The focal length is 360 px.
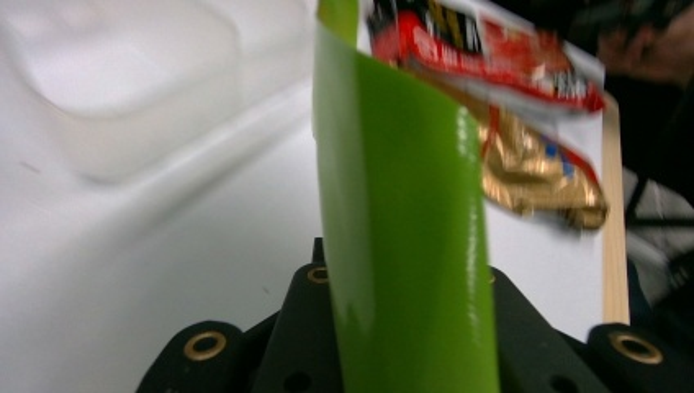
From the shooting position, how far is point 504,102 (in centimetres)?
31.6

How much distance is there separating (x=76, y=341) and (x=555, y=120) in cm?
39.4

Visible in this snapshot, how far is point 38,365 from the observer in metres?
0.124

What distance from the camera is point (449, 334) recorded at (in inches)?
1.86

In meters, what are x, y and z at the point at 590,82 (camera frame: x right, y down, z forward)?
(0.221, -0.102, 0.318)

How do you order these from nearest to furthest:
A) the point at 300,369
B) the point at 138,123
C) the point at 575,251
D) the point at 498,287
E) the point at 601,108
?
the point at 300,369
the point at 498,287
the point at 138,123
the point at 575,251
the point at 601,108

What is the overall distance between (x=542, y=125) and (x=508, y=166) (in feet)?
0.414

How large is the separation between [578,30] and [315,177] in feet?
0.949

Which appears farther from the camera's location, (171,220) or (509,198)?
(509,198)

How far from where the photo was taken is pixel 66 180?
16.5 centimetres

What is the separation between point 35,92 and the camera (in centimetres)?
18.8

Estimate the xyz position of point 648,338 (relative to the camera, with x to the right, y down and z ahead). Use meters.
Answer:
(0.051, 0.024, 0.059)

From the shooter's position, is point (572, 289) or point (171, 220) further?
point (572, 289)

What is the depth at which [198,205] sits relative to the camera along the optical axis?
0.586ft

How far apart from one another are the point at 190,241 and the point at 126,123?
0.080 m

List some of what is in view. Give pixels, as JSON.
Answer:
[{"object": "green bag", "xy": [401, 213]}]

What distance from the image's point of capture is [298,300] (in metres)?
0.070

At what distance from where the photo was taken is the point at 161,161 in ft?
0.613
